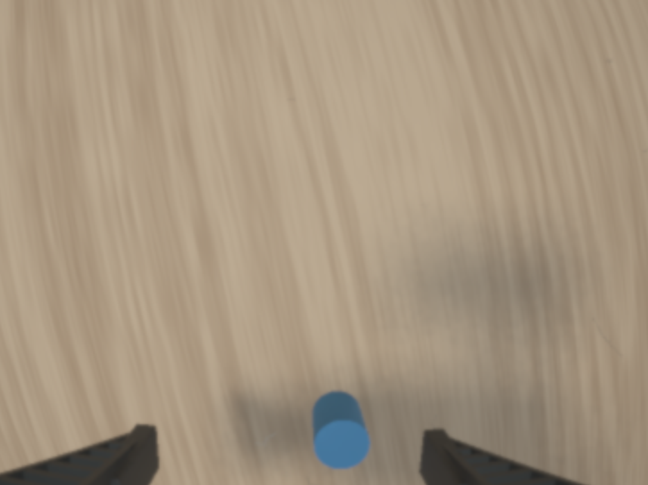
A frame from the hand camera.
the spot at pixel 630,337 L/R of the jaws ... right
the spot at pixel 353,206 in-plane gripper correction ... 0.9 in to the right, 2.7 in up
L/R of the cap w.r.t. gripper ... right
